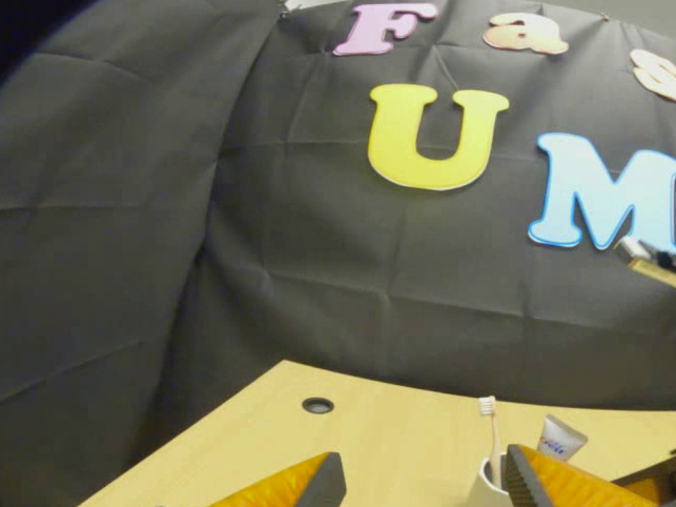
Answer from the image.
[request] How far is the spot at x=575, y=501 from me, looking through this camera, in centimeters? Answer in a sentence.
[reply] The spot at x=575, y=501 is at a depth of 6cm.
[request] Tell me the distance from the viewpoint to the spot at x=675, y=236. I need it in centimeters. Answer in a sentence.
[reply] Looking through the camera, the spot at x=675, y=236 is about 57cm away.
[request] Compare the depth of the spot at x=533, y=285 and the spot at x=340, y=284; which is closer to the camera? Answer in a sentence.
[reply] Comparing the spot at x=533, y=285 and the spot at x=340, y=284, the smaller distance from the camera belongs to the spot at x=533, y=285.
[request] the depth at the spot at x=250, y=228, in centimeters? Answer in a sentence.
[reply] The spot at x=250, y=228 lies at roughly 100cm from the camera.
[request] Checking: how far is the spot at x=250, y=228 from the spot at x=533, y=285, in centimeters? Answer in a sentence.
[reply] distance from the spot at x=250, y=228 to the spot at x=533, y=285 is roughly 81cm
